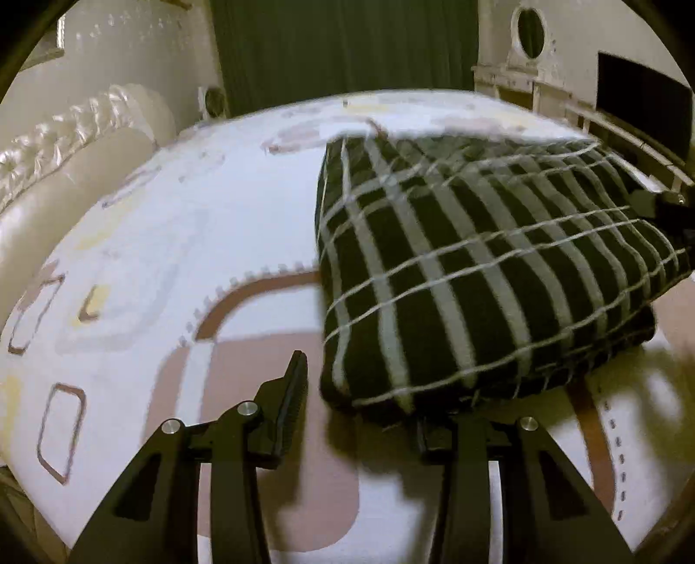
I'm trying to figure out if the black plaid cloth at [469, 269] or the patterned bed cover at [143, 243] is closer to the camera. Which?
I'd say the black plaid cloth.
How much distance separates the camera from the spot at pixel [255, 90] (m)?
I'd say 1.935 m.
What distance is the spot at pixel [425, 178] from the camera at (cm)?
13.1 cm, roughly.
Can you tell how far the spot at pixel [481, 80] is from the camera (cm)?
182.0 cm.
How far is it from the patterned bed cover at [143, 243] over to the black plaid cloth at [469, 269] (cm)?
approx 38.5 cm
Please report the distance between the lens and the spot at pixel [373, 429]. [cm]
About 10.9 cm from the camera.
